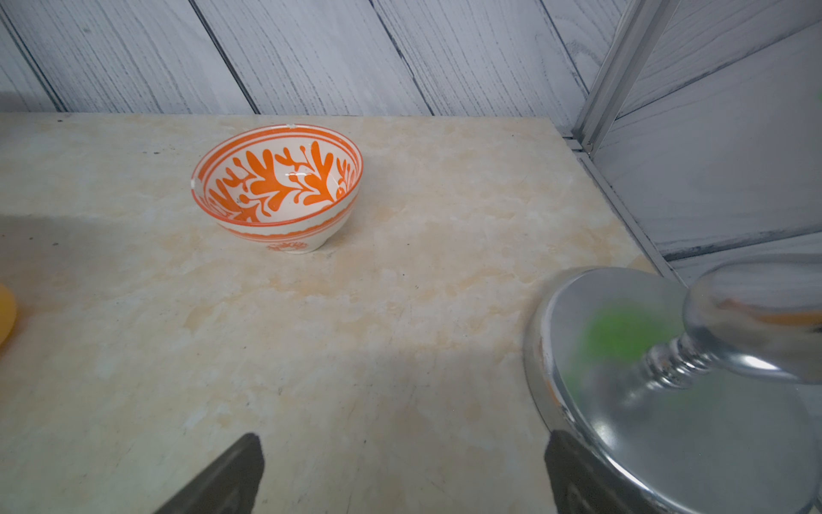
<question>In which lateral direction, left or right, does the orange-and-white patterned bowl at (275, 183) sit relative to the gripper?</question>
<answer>left</answer>
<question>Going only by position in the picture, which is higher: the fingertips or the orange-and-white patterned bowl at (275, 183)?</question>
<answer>the orange-and-white patterned bowl at (275, 183)</answer>
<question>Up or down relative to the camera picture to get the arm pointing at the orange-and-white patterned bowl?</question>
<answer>up</answer>
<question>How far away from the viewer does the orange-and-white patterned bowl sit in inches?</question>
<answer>9.3 inches</answer>
